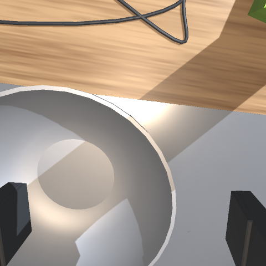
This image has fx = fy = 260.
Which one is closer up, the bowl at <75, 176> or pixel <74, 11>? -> pixel <74, 11>
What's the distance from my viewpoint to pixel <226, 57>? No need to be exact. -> about 23 cm
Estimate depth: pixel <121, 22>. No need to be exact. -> about 23 cm
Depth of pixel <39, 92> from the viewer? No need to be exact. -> about 20 cm
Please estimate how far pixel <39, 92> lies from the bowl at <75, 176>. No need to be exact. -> about 10 cm
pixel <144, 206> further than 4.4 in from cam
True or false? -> true
